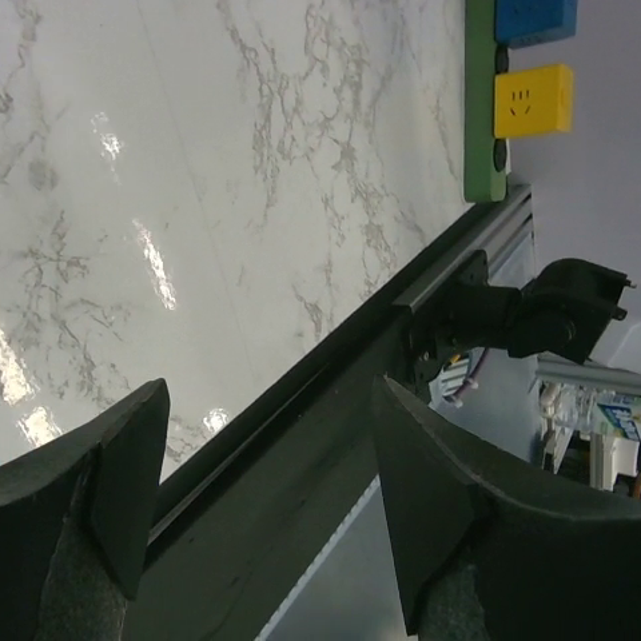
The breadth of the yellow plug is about 7.4 centimeters.
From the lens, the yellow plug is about 49.6 centimeters away.
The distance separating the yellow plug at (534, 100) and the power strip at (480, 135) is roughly 5.8 centimeters.
